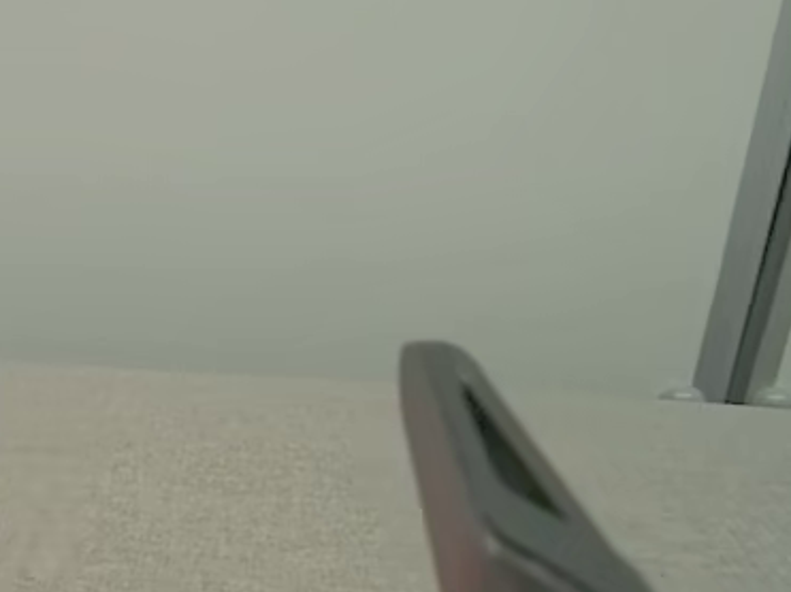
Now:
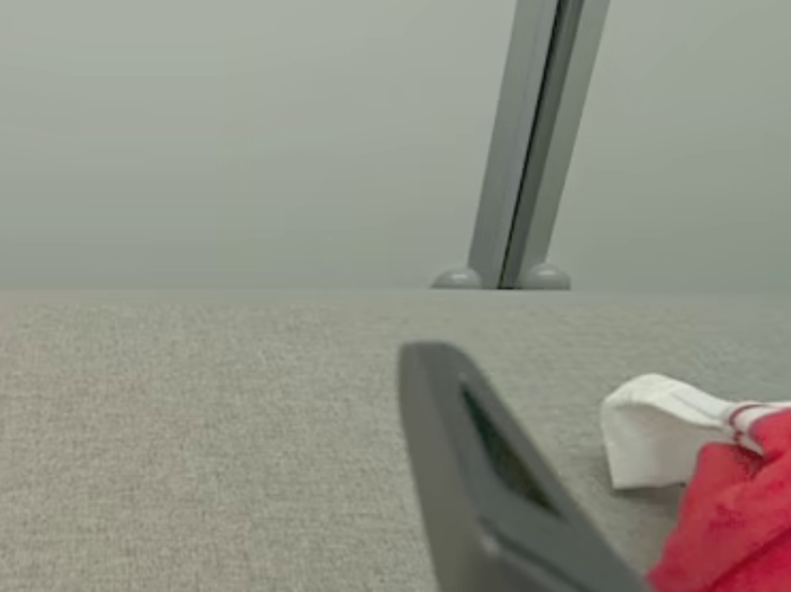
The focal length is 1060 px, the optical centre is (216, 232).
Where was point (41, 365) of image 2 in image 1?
[317, 442]
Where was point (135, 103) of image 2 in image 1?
[371, 211]
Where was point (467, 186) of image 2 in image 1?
[697, 306]
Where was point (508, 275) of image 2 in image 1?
[734, 396]
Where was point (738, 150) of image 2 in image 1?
out of view
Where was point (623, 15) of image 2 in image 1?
out of view
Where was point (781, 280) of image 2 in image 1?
out of view
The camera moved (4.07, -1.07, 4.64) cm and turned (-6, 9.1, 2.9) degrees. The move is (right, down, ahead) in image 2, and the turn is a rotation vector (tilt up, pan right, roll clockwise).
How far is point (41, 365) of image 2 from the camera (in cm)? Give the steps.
Match in image 1: (317, 442)
Lens distortion: small
With the camera's turn undone = (317, 442) rotated by (6, -9.1, -2.9) degrees = (155, 327)
Shift in x = 155 - 41 = 114 px
Pixels from centre = 155 - 216 = -61 px
Depth = (focal length * move right - pixels from centre * move ahead) / shift = (1060 * 4.07 - (-61) * 4.64) / 114 = (4314.2 - (-283.04)) / 114 = 4597.24 / 114 = 40.3 cm
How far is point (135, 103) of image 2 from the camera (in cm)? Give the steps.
Match in image 1: (371, 211)
Lens distortion: small
With the camera's turn undone = (371, 211) rotated by (6, -9.1, -2.9) degrees = (198, 96)
Shift in x = 198 - 135 = 63 px
Pixels from centre = 198 - 216 = -18 px
Depth = (focal length * move right - pixels from centre * move ahead) / shift = (1060 * 4.07 - (-18) * 4.64) / 63 = (4314.2 - (-83.52)) / 63 = 4397.72 / 63 = 69.8 cm
